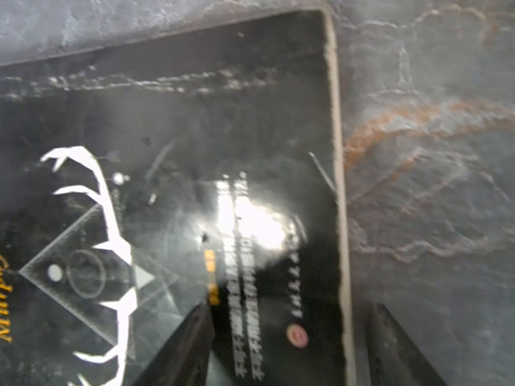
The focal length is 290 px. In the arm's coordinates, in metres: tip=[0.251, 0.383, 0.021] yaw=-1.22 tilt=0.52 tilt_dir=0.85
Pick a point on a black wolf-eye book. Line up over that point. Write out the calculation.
Black wolf-eye book: pixel (105, 188)
Going straight down, the gripper lands at: (285, 321)
Offset right in the image ≈ -0.061 m
Offset up in the image ≈ 0.040 m
Image right, in the arm's axes = (cos(yaw), sin(yaw)) = (cos(-1.22), sin(-1.22)) = (0.344, -0.939)
Image up, in the arm's axes = (-sin(yaw), cos(yaw)) = (0.939, 0.344)
Move = offset right × image right + offset up × image up = -0.061 × (0.344, -0.939) + 0.040 × (0.939, 0.344) = (0.017, 0.071) m
Goal = tip + move = (0.251, 0.383) + (0.017, 0.071) = (0.268, 0.454) m
Distance to move = √(0.017² + 0.071²) = 0.073 m
Lined up before moving (within 0.02 m)? 0.073 ≥ 0.02, so no
